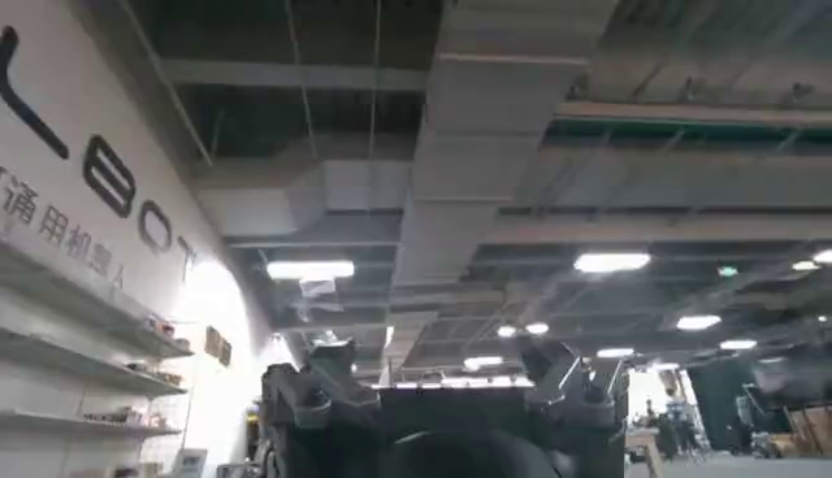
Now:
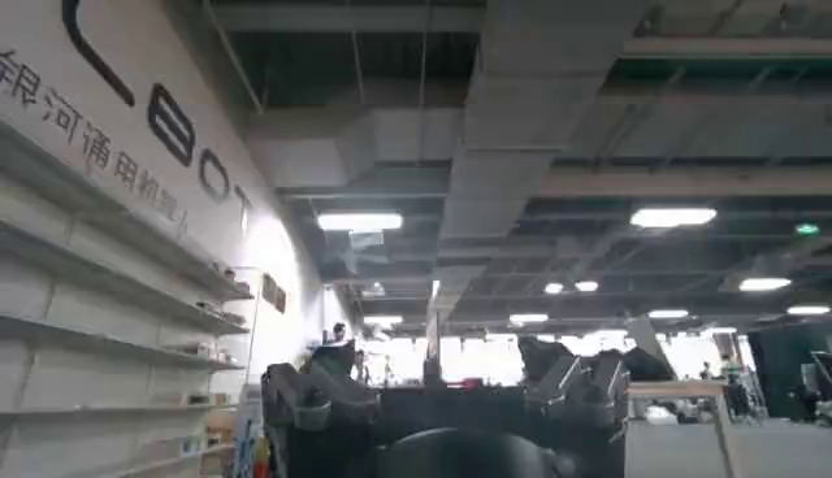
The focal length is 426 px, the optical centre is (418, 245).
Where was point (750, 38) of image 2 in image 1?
[665, 104]
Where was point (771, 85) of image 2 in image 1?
[686, 144]
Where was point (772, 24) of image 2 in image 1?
[680, 94]
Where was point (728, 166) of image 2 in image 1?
[657, 215]
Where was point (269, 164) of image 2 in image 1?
[216, 213]
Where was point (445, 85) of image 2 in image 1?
[394, 139]
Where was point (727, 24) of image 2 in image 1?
[644, 91]
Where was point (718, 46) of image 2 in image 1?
[639, 110]
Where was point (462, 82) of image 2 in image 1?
[410, 137]
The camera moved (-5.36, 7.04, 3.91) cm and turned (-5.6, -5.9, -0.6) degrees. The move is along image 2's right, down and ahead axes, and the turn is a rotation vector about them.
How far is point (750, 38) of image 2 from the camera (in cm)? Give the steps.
In image 1: (665, 104)
Lens distortion: small
With the camera's turn undone = (665, 104) rotated by (5.6, 5.9, 0.6) degrees = (741, 47)
Parallax in x = 741 − 750 = -9 px, too small to triangulate
Depth ≈ 339.2 cm
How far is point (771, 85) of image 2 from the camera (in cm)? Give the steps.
In image 1: (686, 144)
Lens distortion: small
With the camera's turn undone = (686, 144) rotated by (5.6, 5.9, 0.6) degrees = (763, 92)
Parallax in x = 763 − 771 = -8 px, too small to triangulate
Depth ≈ 391.6 cm
